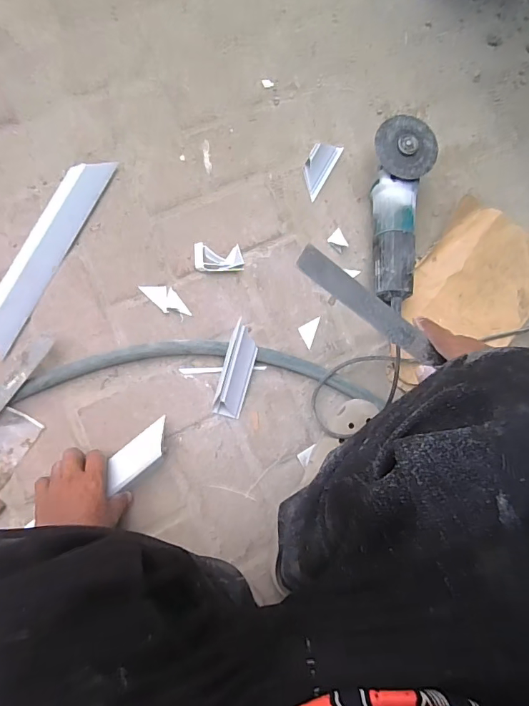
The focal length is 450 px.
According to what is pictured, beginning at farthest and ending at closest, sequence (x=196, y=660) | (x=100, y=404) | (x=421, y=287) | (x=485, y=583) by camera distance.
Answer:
(x=421, y=287) → (x=100, y=404) → (x=196, y=660) → (x=485, y=583)

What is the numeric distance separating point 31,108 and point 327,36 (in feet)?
1.623

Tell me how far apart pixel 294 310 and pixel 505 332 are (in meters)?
0.352

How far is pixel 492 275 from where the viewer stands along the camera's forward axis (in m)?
0.727

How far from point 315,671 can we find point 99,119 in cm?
74.4

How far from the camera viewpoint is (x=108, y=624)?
9.94 inches

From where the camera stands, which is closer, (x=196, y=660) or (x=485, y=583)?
(x=485, y=583)

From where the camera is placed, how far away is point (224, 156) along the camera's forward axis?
71.4cm

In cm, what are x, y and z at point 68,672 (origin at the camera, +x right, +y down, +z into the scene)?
(-10.2, 16.6, 22.8)

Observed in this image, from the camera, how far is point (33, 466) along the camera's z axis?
63.3cm

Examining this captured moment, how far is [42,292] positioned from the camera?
63.2 centimetres

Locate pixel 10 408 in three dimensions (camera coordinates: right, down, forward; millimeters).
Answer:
(-347, 76, 616)

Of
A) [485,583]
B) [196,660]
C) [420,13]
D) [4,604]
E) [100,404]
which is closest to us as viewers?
[4,604]

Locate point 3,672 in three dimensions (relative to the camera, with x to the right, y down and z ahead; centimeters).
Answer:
(-12.4, 15.2, 21.0)

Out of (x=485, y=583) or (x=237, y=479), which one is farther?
(x=237, y=479)

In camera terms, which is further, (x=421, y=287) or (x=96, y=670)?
(x=421, y=287)

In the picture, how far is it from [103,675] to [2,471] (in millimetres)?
474

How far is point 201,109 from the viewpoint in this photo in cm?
71.7

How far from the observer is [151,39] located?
71.3cm

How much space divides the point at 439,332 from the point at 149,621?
41.3 centimetres

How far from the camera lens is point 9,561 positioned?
242 millimetres

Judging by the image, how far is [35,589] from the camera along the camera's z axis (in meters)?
0.233

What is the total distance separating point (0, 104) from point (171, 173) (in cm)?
25.6
